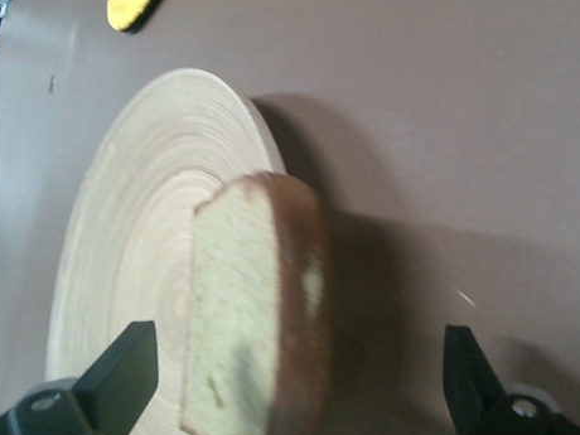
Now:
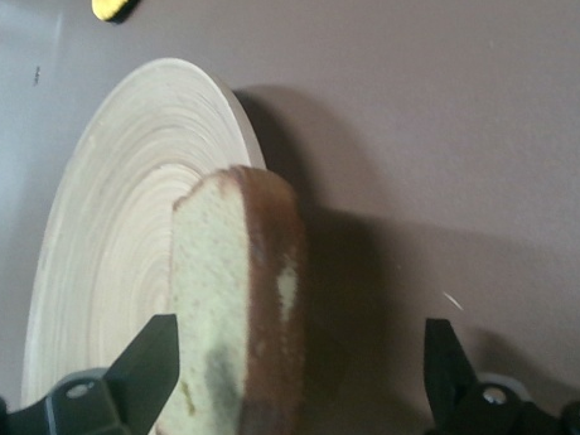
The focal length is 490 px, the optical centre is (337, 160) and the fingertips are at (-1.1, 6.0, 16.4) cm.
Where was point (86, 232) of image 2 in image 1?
[106, 237]
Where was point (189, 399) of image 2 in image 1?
[216, 393]
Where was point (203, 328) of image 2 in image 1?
[230, 325]
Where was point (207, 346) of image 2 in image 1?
[234, 341]
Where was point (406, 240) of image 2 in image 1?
[421, 241]
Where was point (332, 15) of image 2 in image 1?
[345, 26]
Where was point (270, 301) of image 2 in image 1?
[298, 297]
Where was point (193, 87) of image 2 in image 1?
[212, 96]
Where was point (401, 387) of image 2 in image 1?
[419, 389]
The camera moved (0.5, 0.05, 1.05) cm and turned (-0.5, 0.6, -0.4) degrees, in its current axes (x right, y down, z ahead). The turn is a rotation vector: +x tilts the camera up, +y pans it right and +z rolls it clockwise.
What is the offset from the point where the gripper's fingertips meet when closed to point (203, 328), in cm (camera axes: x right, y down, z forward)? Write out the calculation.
Match in image 1: (230, 325)
Lens distortion: small
With the camera's turn undone = (230, 325) rotated by (0.5, -0.6, 0.4) degrees = (224, 320)
Parallax in x = 224 - 203 = 21 px
Pixels from centre = 224 - 337 = -113 px
Depth = (focal length * move right - pixels from centre * move ahead) / parallax = (490 * 0.5 - (-113) * 1.05) / 21 = (245 - (-118.65)) / 21 = 363.65 / 21 = 17.3 cm
Right of the camera = (x - centre x) * depth / focal length = (203 - 337) * 17.3 / 490 = -4.7 cm
Down from the camera = (y - centre y) * depth / focal length = (328 - 160) * 17.3 / 490 = 5.9 cm
From the fingertips = (right, down, depth) - fingertips = (-4.7, 5.9, 17.3) - (-1.1, 6.0, 16.4) = (-3.6, -0.1, 0.9) cm
If I closed now, would that point be between the fingertips? maybe
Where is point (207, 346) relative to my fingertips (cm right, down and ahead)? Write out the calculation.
Match in image 1: (234, 341)
Lens distortion: small
With the camera's turn undone = (234, 341) rotated by (0.5, -0.6, 0.4) degrees = (228, 336)
Parallax in x = 228 - 207 = 21 px
Pixels from centre = 228 - 337 = -109 px
Depth = (focal length * move right - pixels from centre * move ahead) / parallax = (490 * 0.5 - (-109) * 1.05) / 21 = (245 - (-114.45)) / 21 = 359.45 / 21 = 17.1 cm
Right of the camera = (x - centre x) * depth / focal length = (207 - 337) * 17.1 / 490 = -4.5 cm
Down from the camera = (y - centre y) * depth / focal length = (346 - 160) * 17.1 / 490 = 6.5 cm
From the fingertips = (right, down, depth) - fingertips = (-4.5, 6.5, 17.1) - (-1.1, 6.0, 16.4) = (-3.4, 0.5, 0.7) cm
If I closed now, would that point be between the fingertips? maybe
